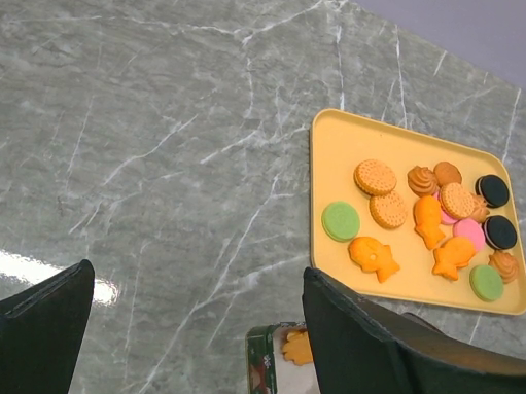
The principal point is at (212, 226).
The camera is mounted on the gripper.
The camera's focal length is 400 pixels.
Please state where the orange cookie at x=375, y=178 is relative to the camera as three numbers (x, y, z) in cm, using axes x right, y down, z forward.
(18.8, -5.6, 46.5)

